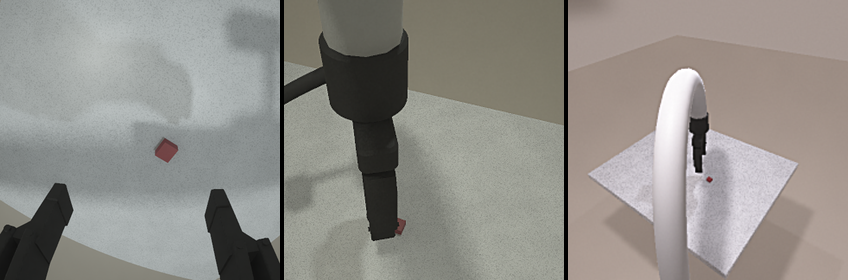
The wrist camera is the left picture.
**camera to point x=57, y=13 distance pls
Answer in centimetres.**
Approximately 18.8 cm

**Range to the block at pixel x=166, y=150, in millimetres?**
Approximately 240 mm

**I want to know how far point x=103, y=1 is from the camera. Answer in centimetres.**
Approximately 18.0 cm

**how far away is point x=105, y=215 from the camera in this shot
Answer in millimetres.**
Approximately 316 mm

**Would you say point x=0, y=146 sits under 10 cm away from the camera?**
No

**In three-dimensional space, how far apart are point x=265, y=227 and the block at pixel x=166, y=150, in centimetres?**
Approximately 25.5 cm

